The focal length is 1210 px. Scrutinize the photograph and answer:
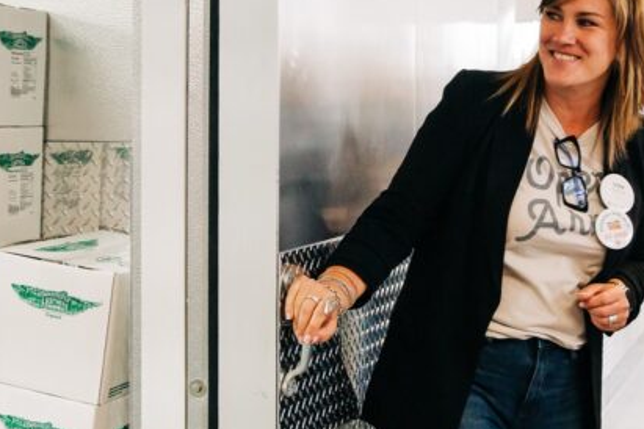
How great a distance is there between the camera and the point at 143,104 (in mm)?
2021

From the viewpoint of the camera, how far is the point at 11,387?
2390mm

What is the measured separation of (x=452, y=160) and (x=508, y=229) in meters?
0.16

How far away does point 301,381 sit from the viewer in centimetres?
213

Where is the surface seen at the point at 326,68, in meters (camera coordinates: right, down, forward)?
(0.01, -0.26, 2.19)

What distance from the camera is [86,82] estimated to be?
8.83 feet

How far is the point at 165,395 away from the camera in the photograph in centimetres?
205

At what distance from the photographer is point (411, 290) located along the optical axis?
220 cm

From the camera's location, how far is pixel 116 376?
7.63ft

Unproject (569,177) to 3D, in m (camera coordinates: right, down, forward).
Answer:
(0.46, -0.07, 2.22)

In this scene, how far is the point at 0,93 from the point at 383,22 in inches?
31.1

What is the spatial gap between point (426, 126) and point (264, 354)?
1.77 feet

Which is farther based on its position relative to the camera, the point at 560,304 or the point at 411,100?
the point at 411,100

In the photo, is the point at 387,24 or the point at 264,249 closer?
the point at 264,249

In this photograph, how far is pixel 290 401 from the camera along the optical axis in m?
2.09

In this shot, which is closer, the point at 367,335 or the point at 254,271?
the point at 254,271

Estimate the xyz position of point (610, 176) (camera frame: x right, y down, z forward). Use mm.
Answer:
(541, -72, 2231)

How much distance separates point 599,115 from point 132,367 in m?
0.98

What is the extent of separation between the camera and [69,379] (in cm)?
232

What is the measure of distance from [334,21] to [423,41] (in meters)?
0.54

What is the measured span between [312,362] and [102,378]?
0.40 meters
